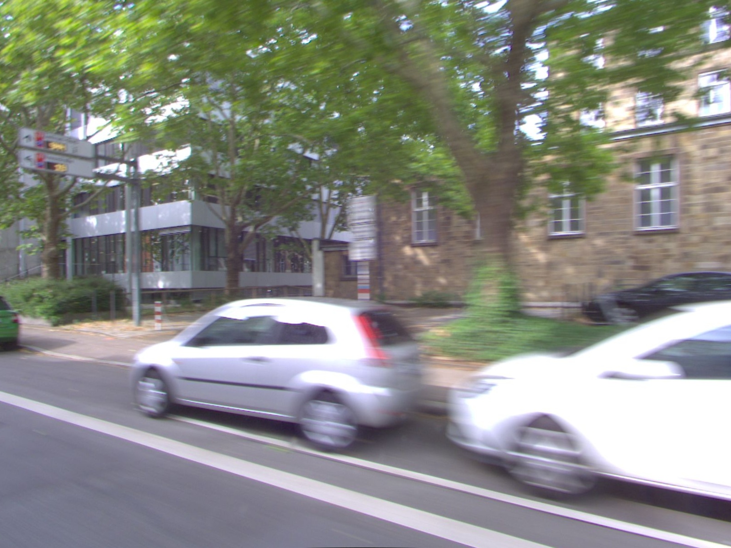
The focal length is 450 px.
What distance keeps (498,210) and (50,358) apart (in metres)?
10.3

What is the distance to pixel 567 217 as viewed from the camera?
69.9 ft

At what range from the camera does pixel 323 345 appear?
447 centimetres

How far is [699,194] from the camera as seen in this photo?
61.1 feet

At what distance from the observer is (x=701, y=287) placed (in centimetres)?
1072

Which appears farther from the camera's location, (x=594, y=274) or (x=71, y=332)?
(x=594, y=274)

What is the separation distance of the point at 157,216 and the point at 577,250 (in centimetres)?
2822

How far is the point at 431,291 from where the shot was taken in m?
24.6

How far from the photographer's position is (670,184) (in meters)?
19.3

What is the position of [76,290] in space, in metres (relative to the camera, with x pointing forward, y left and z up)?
(16.19, 10.50, -0.59)

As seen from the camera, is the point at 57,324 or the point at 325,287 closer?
the point at 57,324

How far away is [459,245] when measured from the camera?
2389 cm

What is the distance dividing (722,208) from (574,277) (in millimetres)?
5994

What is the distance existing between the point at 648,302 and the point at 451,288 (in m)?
13.2

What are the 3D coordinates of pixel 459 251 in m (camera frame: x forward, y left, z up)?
(23.86, -4.98, 1.13)

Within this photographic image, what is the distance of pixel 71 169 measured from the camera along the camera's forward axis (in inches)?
509

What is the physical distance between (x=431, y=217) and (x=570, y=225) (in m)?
7.09

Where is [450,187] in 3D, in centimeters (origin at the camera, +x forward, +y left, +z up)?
(2032, -382, 376)

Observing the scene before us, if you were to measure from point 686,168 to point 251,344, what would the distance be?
20844 mm

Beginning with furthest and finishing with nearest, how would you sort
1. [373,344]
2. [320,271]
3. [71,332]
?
[320,271] → [71,332] → [373,344]

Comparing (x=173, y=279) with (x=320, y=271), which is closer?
(x=320, y=271)

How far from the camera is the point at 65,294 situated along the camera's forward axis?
15.9m

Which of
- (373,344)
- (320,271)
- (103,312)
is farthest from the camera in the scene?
(320,271)
